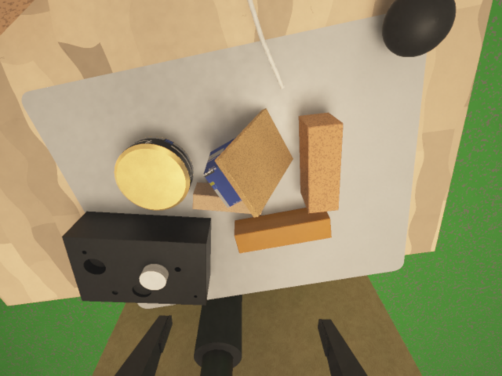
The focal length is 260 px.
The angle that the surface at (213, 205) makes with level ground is 0 degrees.
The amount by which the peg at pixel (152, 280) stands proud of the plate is 1.2 cm.
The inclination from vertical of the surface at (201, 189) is 0 degrees.
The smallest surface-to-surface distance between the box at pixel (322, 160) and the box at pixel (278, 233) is 2.2 cm.
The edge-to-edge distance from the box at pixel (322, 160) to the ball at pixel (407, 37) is 7.7 cm.
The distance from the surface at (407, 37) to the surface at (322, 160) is 12.7 cm.
